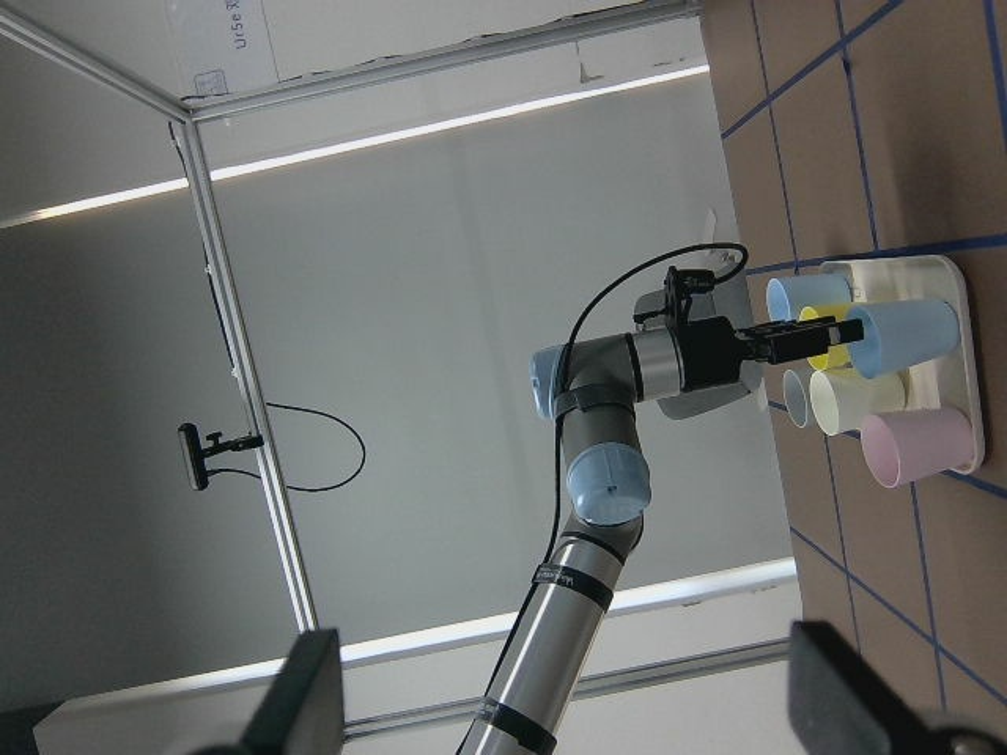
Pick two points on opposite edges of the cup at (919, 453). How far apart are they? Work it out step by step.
Physical span ~ 6.4 cm
Edge pixels: (912, 411), (923, 477)
Span in pixels = sqrt((923 - 912)**2 + (477 - 411)**2) = 67 px
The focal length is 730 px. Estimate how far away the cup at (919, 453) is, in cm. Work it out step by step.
Depth = focal length * physical span / span in pixels = 730 * 6.4 / 67 = 69.7 cm
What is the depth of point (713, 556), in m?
2.523
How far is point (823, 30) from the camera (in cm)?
84.3
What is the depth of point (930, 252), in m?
0.729
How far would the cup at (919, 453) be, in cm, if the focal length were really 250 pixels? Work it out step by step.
Depth = focal length * physical span / span in pixels = 250 * 6.4 / 67 = 23.9 cm
